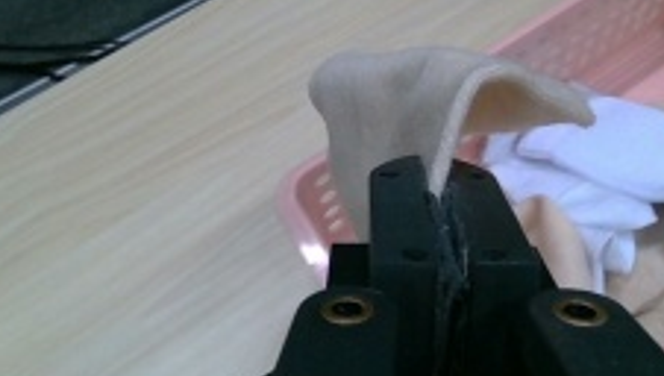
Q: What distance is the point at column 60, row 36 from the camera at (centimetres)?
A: 129.4
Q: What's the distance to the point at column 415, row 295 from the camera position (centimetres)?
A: 8.3
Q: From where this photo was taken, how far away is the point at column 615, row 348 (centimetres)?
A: 6.6
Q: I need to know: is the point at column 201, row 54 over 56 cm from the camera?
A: Nope
